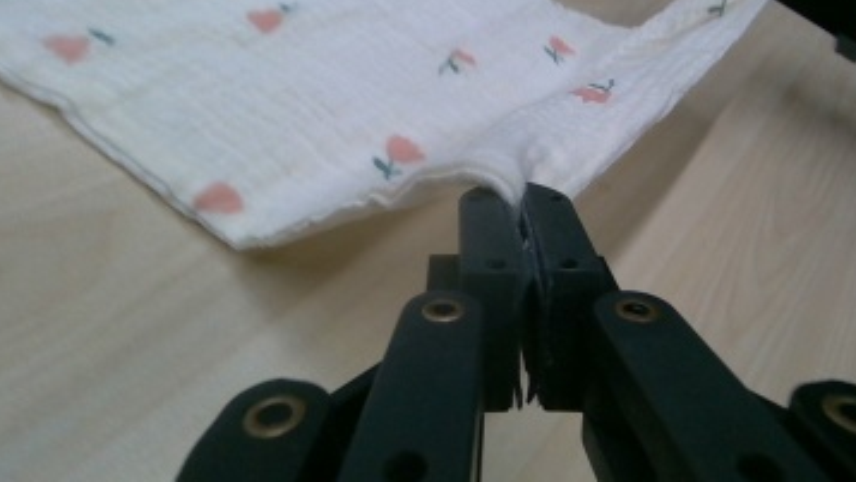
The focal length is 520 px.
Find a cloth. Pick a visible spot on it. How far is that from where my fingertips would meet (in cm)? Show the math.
Where the fingertips would meet: pixel (507, 224), depth ≈ 11.2 cm
Cloth: pixel (312, 73), depth ≈ 23.5 cm
Ahead = object depth - fingertip depth = 23.5 - 11.2 = 12.3 cm
Right of the fingertips ≈ -7.6 cm
Down from the fingertips ≈ -6.1 cm
Distance = sqrt(ahead^2 + right^2 + down^2) = sqrt(12.3^2 + (-7.6)^2 + (-6.1)^2) = 15.7 cm
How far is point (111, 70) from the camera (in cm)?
20.1
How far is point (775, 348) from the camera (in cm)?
21.1
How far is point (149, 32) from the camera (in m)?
0.221
